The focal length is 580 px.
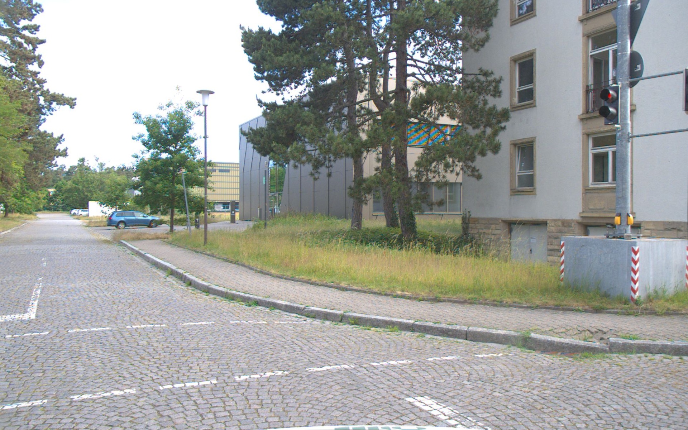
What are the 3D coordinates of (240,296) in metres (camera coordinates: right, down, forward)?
(-2.05, 1.52, 10.82)

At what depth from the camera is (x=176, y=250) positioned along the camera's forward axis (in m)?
21.4

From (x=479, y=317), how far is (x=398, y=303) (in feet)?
5.10

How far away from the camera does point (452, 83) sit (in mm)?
24712

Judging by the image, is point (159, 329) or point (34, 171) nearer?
point (159, 329)

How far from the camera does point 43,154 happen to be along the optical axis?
60.1 meters

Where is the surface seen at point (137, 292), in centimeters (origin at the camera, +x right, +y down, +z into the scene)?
(-413, 150, 1126)

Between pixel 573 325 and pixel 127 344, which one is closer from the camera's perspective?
pixel 127 344

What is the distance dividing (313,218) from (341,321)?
28.5 meters

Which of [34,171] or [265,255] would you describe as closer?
[265,255]

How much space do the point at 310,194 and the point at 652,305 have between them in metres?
37.8

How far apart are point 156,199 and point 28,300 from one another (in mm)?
20305

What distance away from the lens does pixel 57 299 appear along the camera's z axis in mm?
10278

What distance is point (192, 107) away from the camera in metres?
30.5

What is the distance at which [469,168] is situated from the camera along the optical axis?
2257cm

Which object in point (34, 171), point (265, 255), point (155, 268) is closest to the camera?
point (265, 255)

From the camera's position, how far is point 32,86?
140ft

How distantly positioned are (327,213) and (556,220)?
21841 mm

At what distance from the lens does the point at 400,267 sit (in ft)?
37.5

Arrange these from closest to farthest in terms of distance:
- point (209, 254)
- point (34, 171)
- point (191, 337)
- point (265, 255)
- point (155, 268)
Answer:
1. point (191, 337)
2. point (265, 255)
3. point (155, 268)
4. point (209, 254)
5. point (34, 171)

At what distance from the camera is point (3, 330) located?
24.7 ft

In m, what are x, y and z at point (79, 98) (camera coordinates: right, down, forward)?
(-20.64, -8.21, 44.14)

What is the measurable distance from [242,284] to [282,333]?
4.56 m
